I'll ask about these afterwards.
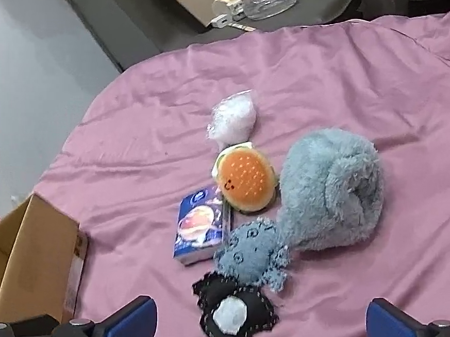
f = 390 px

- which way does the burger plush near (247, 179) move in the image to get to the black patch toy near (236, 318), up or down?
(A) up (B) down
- (B) down
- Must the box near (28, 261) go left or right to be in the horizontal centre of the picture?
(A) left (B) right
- (B) right
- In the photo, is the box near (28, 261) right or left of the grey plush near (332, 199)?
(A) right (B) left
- (B) left
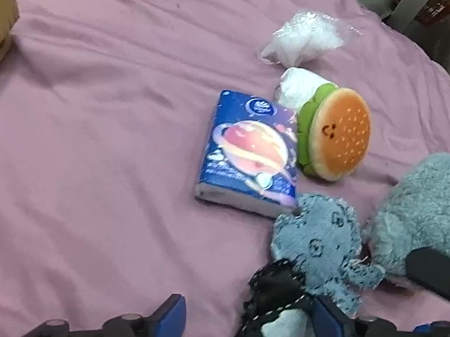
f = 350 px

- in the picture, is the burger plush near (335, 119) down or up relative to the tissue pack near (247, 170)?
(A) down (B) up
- (B) up
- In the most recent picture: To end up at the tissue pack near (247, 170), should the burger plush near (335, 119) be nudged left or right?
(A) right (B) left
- (B) left
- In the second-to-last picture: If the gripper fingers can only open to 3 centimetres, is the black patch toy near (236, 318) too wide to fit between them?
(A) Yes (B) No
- (A) Yes
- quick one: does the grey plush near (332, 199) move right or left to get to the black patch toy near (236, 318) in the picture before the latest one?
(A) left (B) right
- (A) left
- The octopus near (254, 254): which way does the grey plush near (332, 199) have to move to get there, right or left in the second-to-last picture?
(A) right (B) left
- (B) left
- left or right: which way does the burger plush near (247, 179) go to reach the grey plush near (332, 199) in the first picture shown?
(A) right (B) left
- (A) right
